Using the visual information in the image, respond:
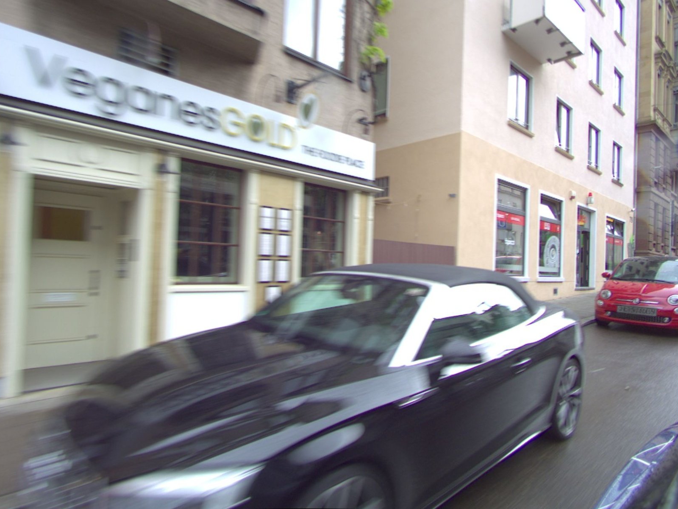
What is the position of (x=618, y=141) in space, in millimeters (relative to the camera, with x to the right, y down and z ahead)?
(11725, -4558, 18612)

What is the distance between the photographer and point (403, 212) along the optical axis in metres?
10.7

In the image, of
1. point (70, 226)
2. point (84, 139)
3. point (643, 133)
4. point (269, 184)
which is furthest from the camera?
point (643, 133)

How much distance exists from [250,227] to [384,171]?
6.19 meters

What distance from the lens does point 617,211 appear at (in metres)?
18.0

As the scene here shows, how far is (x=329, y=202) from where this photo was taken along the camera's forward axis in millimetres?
7740

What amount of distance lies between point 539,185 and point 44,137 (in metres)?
12.3

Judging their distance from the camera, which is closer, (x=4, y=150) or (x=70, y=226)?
(x=4, y=150)

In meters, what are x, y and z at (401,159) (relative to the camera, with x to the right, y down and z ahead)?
(1.55, -2.31, 10.76)

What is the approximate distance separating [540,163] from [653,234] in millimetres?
14084

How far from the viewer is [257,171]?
572 cm

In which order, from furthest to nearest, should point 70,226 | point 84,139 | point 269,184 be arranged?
point 269,184
point 70,226
point 84,139

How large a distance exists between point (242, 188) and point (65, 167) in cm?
219

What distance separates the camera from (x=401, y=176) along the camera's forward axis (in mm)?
10752

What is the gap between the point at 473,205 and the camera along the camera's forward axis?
9956mm

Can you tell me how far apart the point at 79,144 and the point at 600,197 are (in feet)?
57.4

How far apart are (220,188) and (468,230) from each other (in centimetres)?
622

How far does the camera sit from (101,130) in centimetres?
421

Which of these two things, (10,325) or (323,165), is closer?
(10,325)

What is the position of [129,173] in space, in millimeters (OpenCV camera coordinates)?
(-2362, -882, 4577)

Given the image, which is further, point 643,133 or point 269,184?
point 643,133

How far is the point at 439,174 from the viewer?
9.97 metres

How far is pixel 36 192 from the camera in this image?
4670 mm
